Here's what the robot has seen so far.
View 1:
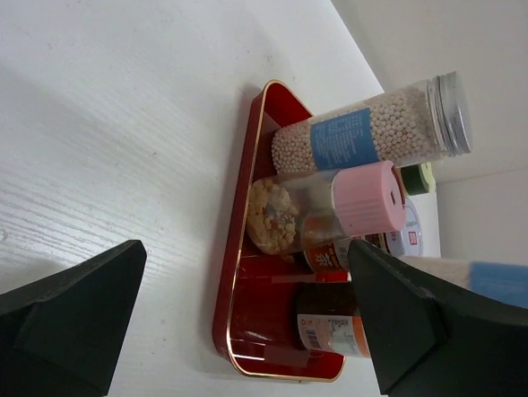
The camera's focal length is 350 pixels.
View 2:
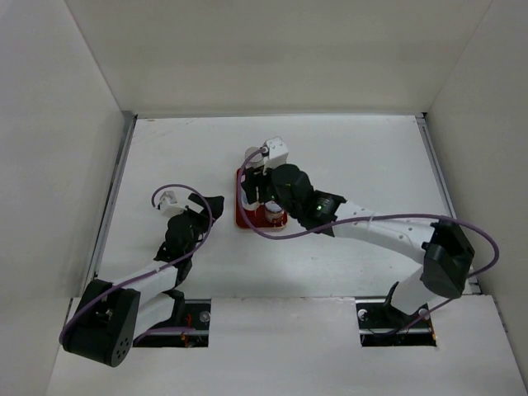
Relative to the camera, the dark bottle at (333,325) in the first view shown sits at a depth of 27.2 centimeters.
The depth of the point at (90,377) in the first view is 10.4 centimeters.
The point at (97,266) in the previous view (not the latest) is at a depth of 11.1 centimeters.
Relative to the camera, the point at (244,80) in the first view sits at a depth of 30.5 centimeters.
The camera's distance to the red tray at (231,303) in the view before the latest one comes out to 21.9 centimeters.
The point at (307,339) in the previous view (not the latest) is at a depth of 28.8 centimeters.
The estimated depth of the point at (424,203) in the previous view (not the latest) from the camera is 76.2 centimeters.
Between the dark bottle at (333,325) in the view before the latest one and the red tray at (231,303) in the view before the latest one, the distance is 9.7 centimeters.
